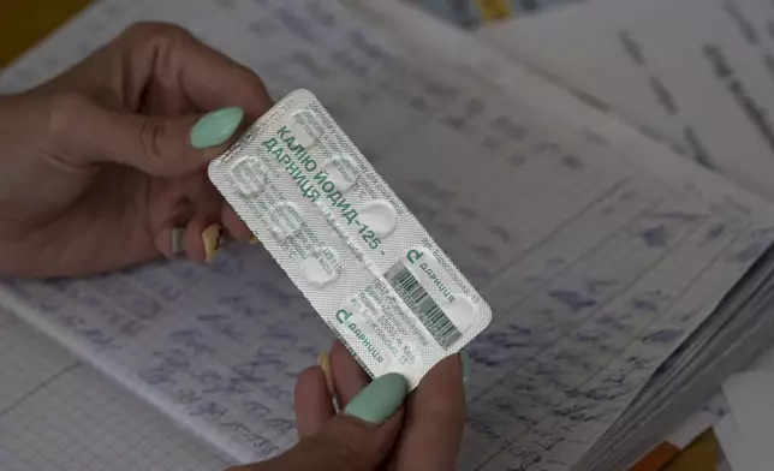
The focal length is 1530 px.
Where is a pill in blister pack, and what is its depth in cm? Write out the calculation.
Location: (349, 242)
Edges: (250, 126), (447, 355)
Apparent size = sqrt((447 - 250)^2 + (355 - 126)^2) = 302 px
True size ≈ 9.1 cm
Depth = focal length * true size / apparent size = 1530 * 9.1 / 302 = 46.1 cm
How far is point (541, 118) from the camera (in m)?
0.649
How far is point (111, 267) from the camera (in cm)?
60.0
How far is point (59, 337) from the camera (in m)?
0.573
